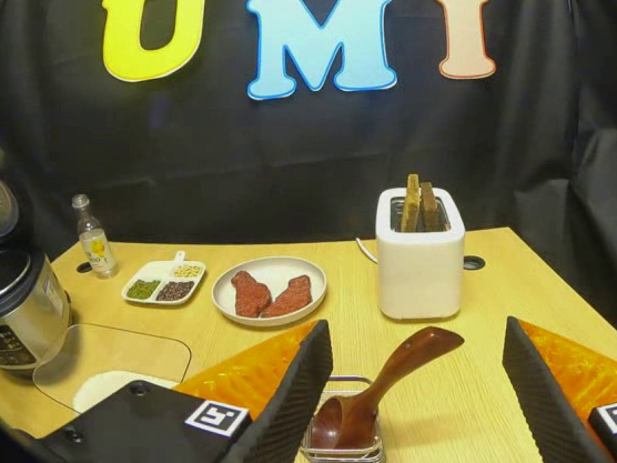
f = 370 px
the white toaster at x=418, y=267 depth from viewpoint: 45cm.
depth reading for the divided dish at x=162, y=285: 66cm.
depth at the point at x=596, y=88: 60cm.
